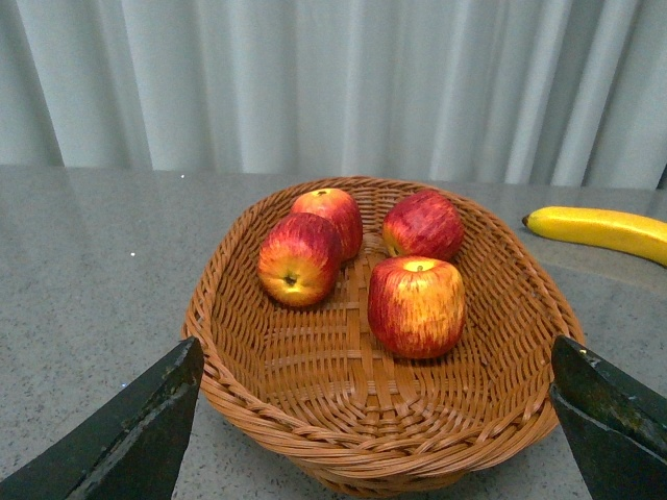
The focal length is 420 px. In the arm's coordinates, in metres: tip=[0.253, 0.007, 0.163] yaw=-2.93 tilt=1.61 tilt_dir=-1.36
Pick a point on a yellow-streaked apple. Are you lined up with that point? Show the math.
Yellow-streaked apple: pixel (299, 250)
Going straight down, the gripper lands: below the image
Gap right in the image ~ -0.033 m
Gap up in the image ~ 0.196 m
Image right, in the arm's axes = (cos(yaw), sin(yaw)) = (cos(-2.93), sin(-2.93)) = (-0.978, -0.210)
Image up, in the arm's axes = (-sin(yaw), cos(yaw)) = (0.210, -0.978)
Move = gap right * image right + gap up * image up = -0.033 * (-0.978, -0.210) + 0.196 * (0.210, -0.978) = (0.073, -0.185) m
Target = tip + move = (0.253, 0.007) + (0.073, -0.185) = (0.326, -0.178) m
Distance to move = sqrt(0.073**2 + (-0.185)**2) = 0.199 m
Lined up (within 0.02 m)? 0.199 >= 0.02, so no
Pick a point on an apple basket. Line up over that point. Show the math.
Apple basket: pixel (378, 424)
Going straight down, the gripper lands: below the image
Gap right in the image ~ 0.021 m
Gap up in the image ~ 0.093 m
Image right, in the arm's axes = (cos(yaw), sin(yaw)) = (cos(-2.93), sin(-2.93)) = (-0.978, -0.210)
Image up, in the arm's axes = (-sin(yaw), cos(yaw)) = (0.210, -0.978)
Move = gap right * image right + gap up * image up = 0.021 * (-0.978, -0.210) + 0.093 * (0.210, -0.978) = (-0.001, -0.095) m
Target = tip + move = (0.253, 0.007) + (-0.001, -0.095) = (0.252, -0.088) m
Distance to move = sqrt((-0.001)**2 + (-0.095)**2) = 0.095 m
Lined up already (within 0.02 m)? 0.095 >= 0.02, so no
